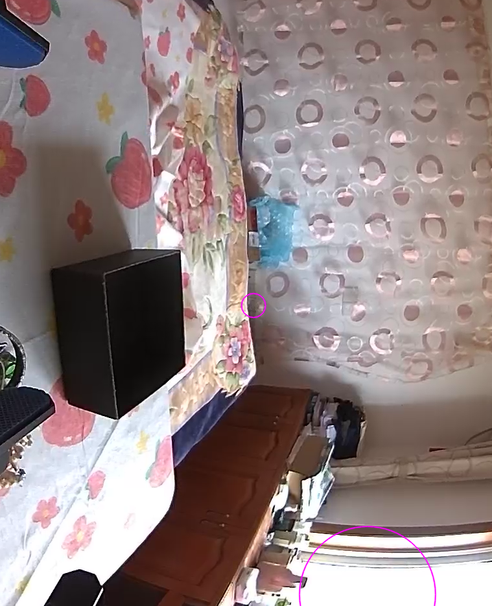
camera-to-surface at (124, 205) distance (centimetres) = 38.5
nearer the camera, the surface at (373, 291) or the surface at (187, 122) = surface at (187, 122)
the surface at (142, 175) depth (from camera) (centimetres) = 41.2
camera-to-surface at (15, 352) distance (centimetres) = 25.0
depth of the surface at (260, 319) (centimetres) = 236.0
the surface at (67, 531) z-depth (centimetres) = 33.4
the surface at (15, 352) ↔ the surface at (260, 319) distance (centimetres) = 212.5
